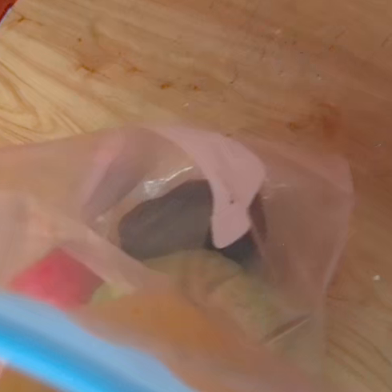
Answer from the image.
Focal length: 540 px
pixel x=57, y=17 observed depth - 46 centimeters
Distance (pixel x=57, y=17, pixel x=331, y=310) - 31 centimeters
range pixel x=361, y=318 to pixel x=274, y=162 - 10 centimeters
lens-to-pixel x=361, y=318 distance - 31 centimeters
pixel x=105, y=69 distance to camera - 42 centimeters
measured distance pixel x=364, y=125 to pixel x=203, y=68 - 12 centimeters
